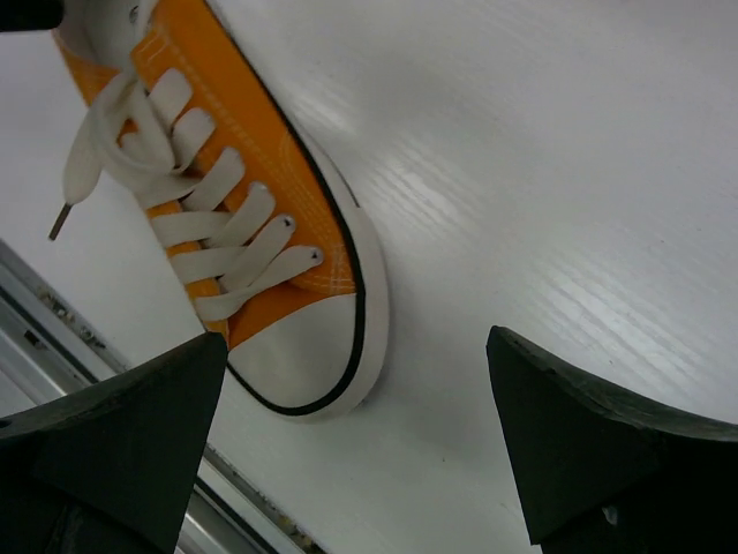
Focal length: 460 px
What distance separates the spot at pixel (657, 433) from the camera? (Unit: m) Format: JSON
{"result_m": 0.063}

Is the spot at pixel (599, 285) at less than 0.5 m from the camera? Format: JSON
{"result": true}

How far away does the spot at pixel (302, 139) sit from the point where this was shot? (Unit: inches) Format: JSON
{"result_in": 8.2}

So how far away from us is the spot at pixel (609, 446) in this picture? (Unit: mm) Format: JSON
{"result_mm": 73}

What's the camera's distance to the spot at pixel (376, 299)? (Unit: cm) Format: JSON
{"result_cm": 19.7}

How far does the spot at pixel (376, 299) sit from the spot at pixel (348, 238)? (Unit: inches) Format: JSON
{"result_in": 1.1}

